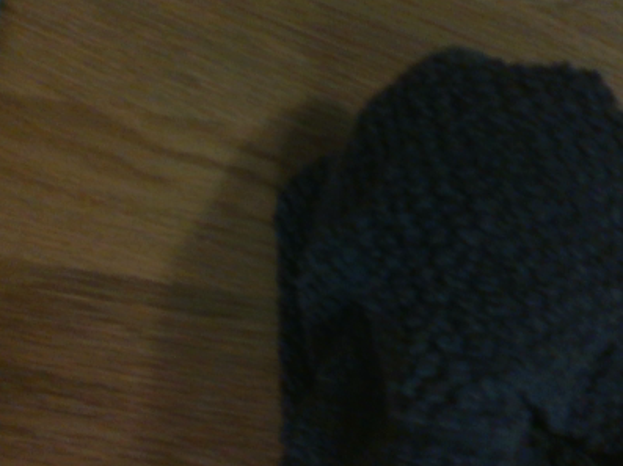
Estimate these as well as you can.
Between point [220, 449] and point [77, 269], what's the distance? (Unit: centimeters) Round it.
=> 6
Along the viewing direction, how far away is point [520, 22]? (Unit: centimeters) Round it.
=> 27
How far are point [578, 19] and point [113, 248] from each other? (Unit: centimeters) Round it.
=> 15
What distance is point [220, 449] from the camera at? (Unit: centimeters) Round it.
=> 25
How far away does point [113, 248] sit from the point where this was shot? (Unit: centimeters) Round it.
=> 27
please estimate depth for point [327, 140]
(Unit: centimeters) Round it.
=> 27
